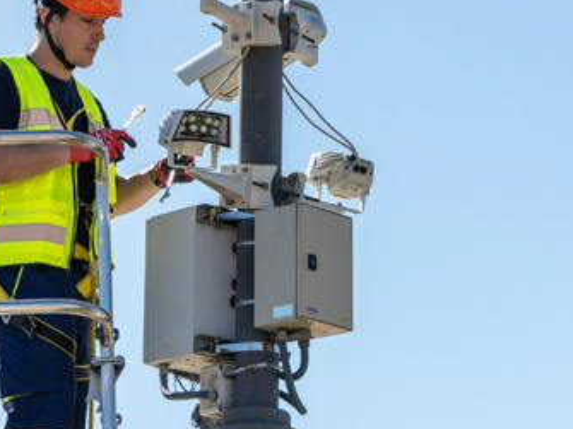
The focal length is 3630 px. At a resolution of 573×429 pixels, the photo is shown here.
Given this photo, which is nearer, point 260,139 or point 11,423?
point 11,423

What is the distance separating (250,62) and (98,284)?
3.01 metres

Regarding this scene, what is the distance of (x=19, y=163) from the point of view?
12.4 m

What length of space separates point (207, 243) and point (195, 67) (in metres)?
0.94

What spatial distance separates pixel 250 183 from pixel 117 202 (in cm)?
54

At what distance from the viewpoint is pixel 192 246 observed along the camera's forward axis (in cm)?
1444

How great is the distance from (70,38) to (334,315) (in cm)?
174

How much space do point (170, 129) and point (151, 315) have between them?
787 mm

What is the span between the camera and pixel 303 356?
47.3 feet

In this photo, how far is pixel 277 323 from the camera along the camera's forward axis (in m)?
14.2

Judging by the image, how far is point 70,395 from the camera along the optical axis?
12.4 m

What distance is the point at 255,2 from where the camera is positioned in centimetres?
1478

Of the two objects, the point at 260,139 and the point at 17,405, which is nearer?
the point at 17,405

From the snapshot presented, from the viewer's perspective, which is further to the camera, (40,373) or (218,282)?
(218,282)

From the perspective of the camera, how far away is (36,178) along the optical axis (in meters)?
12.6

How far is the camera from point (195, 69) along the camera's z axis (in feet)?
49.5

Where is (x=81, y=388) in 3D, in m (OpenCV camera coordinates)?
(-0.72, 0.61, 12.73)

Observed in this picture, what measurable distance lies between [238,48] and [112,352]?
9.90 feet

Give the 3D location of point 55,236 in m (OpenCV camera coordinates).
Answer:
(-0.80, 0.08, 12.54)

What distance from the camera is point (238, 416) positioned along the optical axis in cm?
1413

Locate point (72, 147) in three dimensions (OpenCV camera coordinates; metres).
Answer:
(-0.73, -0.23, 12.47)
